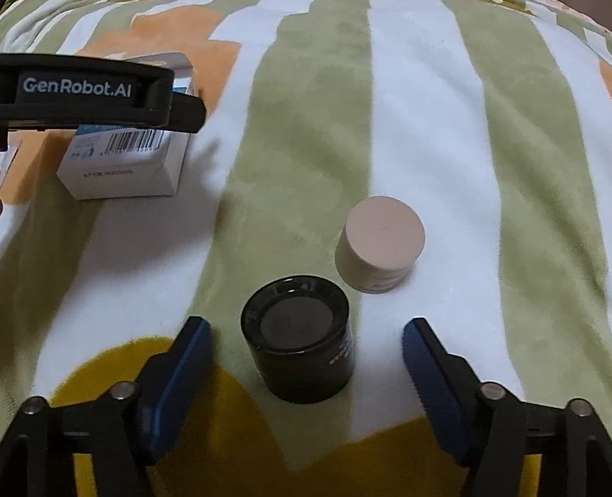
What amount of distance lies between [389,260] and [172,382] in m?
0.086

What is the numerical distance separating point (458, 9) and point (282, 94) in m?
0.176

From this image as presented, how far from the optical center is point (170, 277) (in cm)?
13.9

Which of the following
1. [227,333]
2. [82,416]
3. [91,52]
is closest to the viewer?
[82,416]

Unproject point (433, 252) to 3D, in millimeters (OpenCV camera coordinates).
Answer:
(58, 2, 145)

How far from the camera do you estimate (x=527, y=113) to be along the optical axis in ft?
0.501

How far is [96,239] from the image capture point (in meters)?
0.146

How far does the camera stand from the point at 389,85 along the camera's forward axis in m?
0.172

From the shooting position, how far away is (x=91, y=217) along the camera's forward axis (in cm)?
15.2

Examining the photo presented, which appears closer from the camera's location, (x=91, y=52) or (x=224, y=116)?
(x=224, y=116)

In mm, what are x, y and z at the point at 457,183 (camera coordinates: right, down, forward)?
(76, -32, 154)

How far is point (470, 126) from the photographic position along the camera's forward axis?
15.9cm

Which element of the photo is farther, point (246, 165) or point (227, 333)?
point (246, 165)

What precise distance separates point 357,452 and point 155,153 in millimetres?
150

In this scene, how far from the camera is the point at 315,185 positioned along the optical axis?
6.36 inches

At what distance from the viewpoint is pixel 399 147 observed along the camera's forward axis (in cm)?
16.1

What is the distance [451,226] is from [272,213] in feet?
0.281

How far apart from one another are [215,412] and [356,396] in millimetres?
49

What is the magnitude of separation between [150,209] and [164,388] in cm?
10.4

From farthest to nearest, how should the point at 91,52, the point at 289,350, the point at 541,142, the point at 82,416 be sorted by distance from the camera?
the point at 91,52 → the point at 541,142 → the point at 289,350 → the point at 82,416

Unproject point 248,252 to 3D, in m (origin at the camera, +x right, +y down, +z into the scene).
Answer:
(-0.025, 0.002, 0.146)

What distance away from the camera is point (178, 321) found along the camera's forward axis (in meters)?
0.128

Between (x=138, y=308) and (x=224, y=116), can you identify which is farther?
(x=224, y=116)
